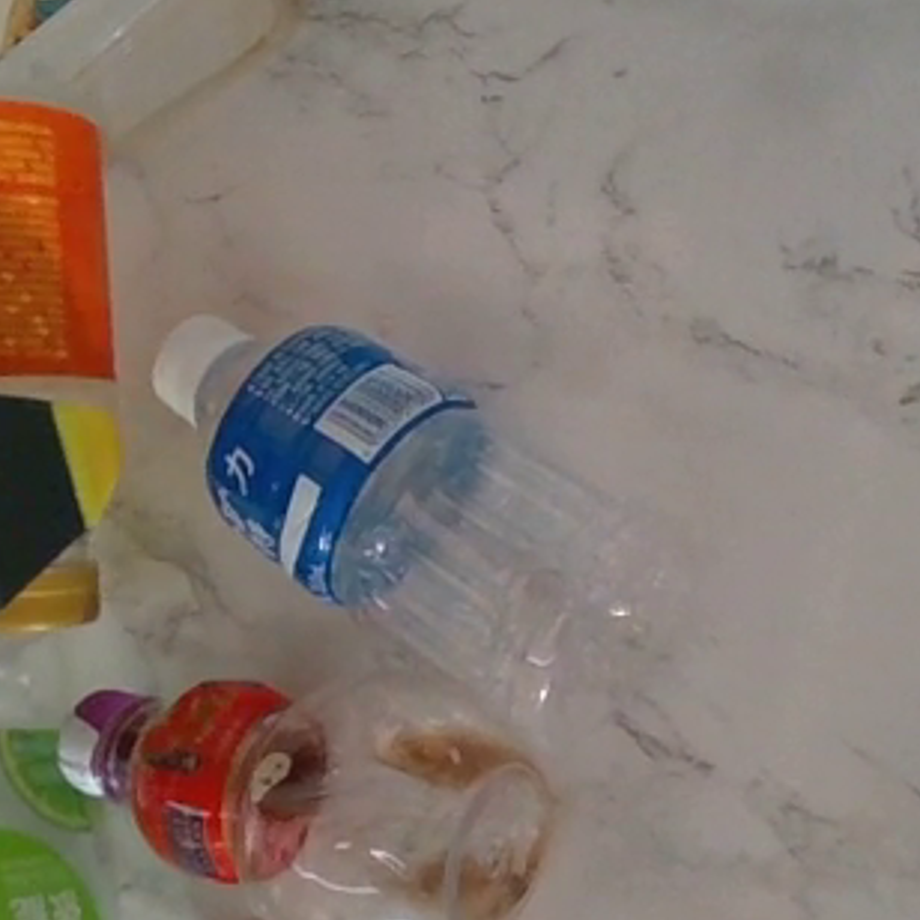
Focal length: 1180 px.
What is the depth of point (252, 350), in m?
0.326
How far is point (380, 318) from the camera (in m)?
0.357
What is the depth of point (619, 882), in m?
0.305
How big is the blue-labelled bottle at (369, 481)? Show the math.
Physical size ≈ 15.6 cm
Edge pixels: (158, 353), (635, 644)
Apparent size = √((635 - 158)² + (644 - 353)²) = 559 px
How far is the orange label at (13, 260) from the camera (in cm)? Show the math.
Physical size ≈ 7.4 cm
Edge pixels: (5, 103), (20, 374)
Apparent size = √((20 - 5)² + (374 - 103)²) = 271 px
Depth = focal length × physical size / apparent size = 1180 × 7.4 / 271 = 32.2 cm
